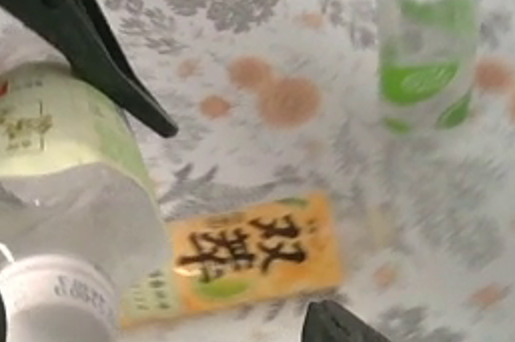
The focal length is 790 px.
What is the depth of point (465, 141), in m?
0.537
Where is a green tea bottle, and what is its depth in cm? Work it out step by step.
Pixel: (427, 19)
Edges: (379, 31), (477, 31)
Span in the image = 477 - 379 = 98 px
Real span ≈ 5.5 cm
Depth = focal length × real span / span in the image = 790 × 5.5 / 98 = 44.3 cm
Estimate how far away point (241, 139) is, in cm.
58.1
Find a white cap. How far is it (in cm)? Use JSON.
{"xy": [63, 305], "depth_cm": 18.8}
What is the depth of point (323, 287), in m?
0.482
